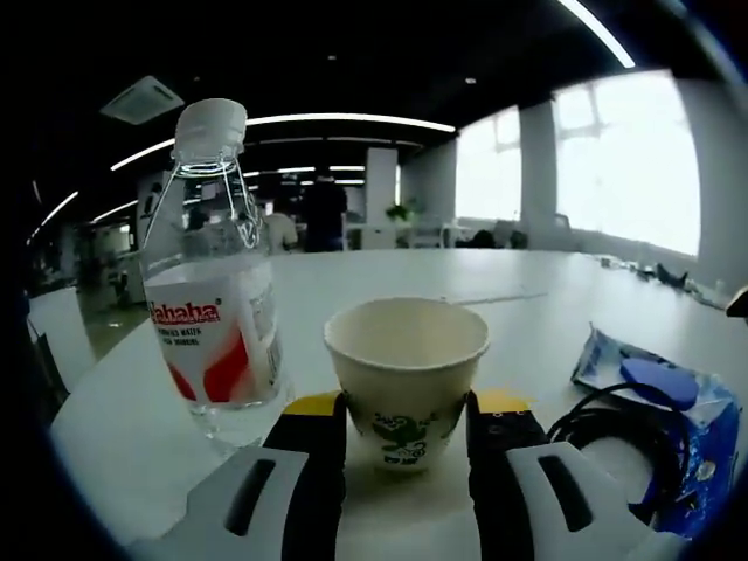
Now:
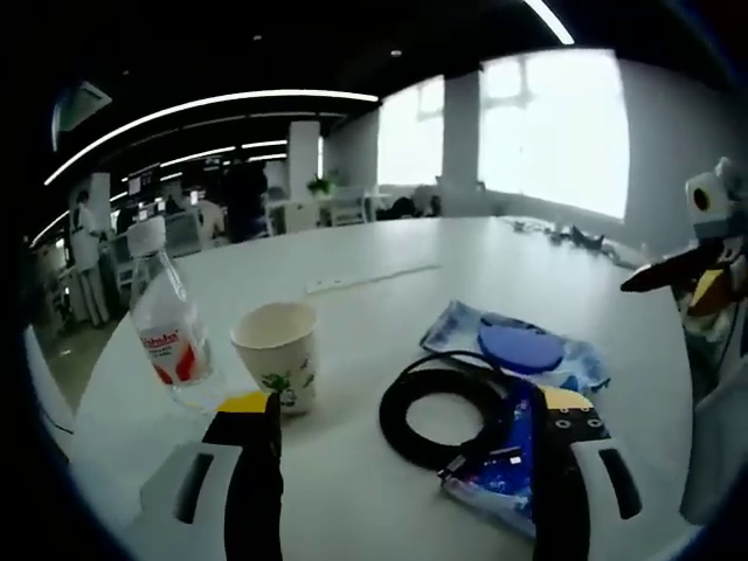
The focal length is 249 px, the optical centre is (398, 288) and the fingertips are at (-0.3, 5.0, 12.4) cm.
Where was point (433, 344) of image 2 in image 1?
[586, 377]
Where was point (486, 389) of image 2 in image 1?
[651, 430]
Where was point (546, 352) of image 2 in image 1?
[687, 386]
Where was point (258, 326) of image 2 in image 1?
[370, 332]
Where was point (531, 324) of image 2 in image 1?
[661, 357]
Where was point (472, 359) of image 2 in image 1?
[632, 394]
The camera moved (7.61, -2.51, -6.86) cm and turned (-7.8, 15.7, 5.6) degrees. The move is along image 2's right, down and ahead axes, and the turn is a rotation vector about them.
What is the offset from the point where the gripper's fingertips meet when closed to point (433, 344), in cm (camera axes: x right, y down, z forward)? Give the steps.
Match in image 1: (586, 377)
Lens distortion: too large to triangulate
Depth ~ 26.9 cm
Right of the camera ~ 3.8 cm
Down from the camera ~ 6.2 cm
Offset = (right, down, depth) - fingertips = (3.8, 6.2, 26.9) - (-0.3, 5.0, 12.4) = (4.1, 1.2, 14.5) cm
Would closing now pinch that exact spot? no
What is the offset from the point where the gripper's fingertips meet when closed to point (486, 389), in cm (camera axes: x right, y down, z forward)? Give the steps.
Match in image 1: (651, 430)
Lens distortion: too large to triangulate
Depth ~ 20.3 cm
Right of the camera ~ 8.0 cm
Down from the camera ~ 9.2 cm
Offset = (right, down, depth) - fingertips = (8.0, 9.2, 20.3) - (-0.3, 5.0, 12.4) = (8.3, 4.2, 7.9) cm
Would closing now pinch that exact spot? no
